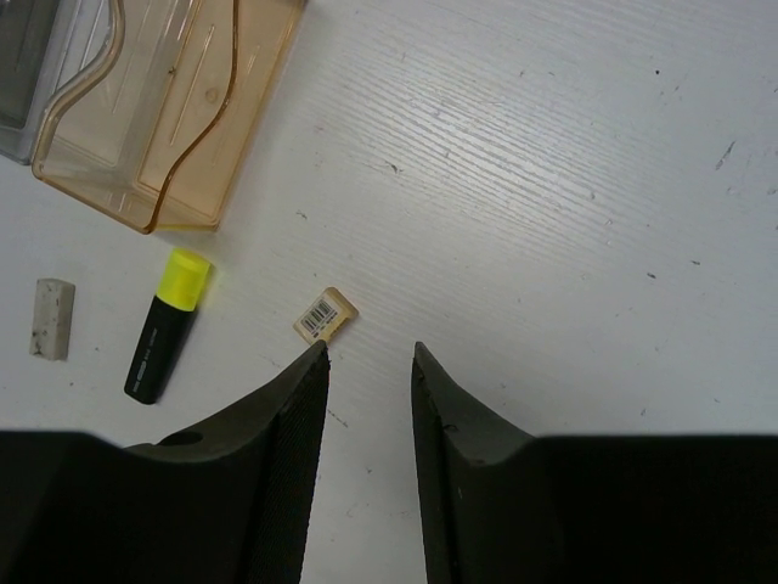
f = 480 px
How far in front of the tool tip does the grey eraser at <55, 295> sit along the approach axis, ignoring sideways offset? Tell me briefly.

4.7 inches forward.

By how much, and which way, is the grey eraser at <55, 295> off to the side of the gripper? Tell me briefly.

Should be 8.7 inches left.

